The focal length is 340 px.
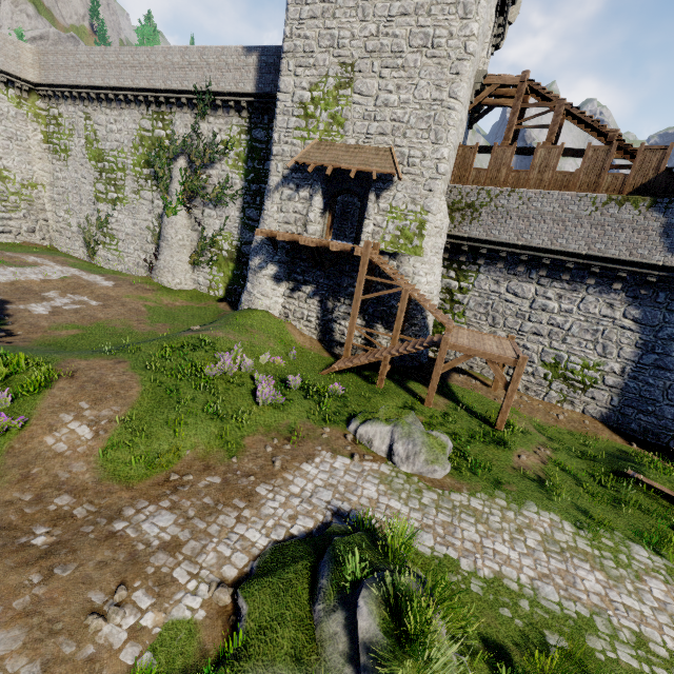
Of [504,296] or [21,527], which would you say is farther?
[504,296]

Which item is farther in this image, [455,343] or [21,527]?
[455,343]

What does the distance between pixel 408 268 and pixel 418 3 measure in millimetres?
11720

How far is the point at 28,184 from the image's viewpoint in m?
29.6

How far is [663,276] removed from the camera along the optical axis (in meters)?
14.1

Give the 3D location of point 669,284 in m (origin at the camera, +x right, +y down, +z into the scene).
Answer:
(14.10, -2.21, 14.30)

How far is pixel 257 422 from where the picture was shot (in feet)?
38.8

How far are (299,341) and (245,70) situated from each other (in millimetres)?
17566

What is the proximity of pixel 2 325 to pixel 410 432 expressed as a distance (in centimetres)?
1857

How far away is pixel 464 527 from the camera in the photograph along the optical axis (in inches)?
355

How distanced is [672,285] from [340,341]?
15.0m

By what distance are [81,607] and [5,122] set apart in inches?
1498

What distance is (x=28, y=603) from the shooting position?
538 cm

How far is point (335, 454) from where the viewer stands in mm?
11000

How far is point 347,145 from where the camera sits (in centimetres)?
1755

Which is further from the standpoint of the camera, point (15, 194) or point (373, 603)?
point (15, 194)

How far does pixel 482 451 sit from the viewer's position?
12.6 meters

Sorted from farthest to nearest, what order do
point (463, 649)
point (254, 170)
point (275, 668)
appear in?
point (254, 170)
point (463, 649)
point (275, 668)

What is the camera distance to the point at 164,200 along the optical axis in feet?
81.6

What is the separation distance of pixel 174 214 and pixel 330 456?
74.3ft

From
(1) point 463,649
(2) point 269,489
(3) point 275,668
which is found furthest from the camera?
(2) point 269,489

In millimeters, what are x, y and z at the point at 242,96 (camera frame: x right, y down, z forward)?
(-6092, -15553, 21781)

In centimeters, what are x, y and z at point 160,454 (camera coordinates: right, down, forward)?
(-489, 325, 934)
